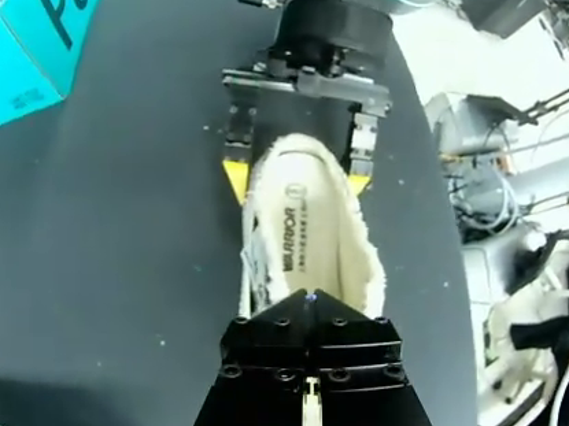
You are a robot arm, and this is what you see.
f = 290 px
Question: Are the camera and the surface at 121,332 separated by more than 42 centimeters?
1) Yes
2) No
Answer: 2)

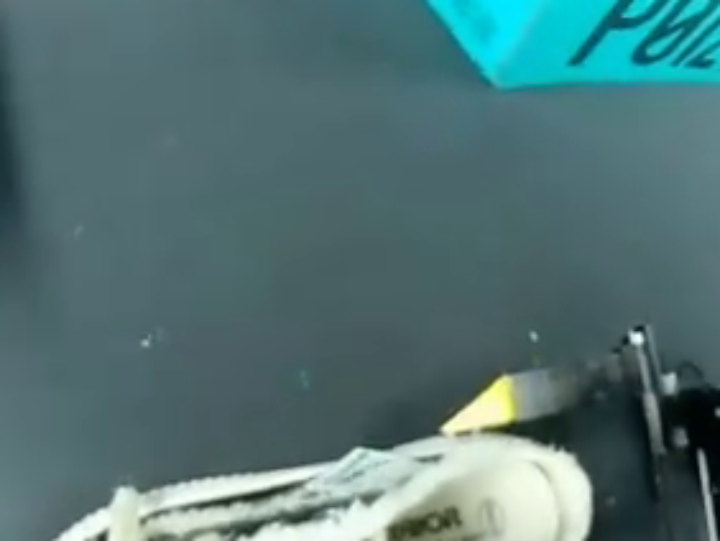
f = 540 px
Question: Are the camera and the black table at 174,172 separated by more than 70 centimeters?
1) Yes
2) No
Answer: 2)

